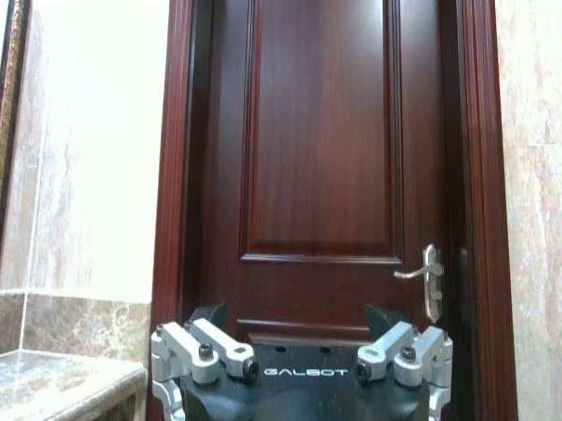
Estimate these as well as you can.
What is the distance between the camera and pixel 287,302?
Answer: 846 mm
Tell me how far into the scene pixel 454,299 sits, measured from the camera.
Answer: 765 mm
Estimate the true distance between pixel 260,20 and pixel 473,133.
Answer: 663 mm
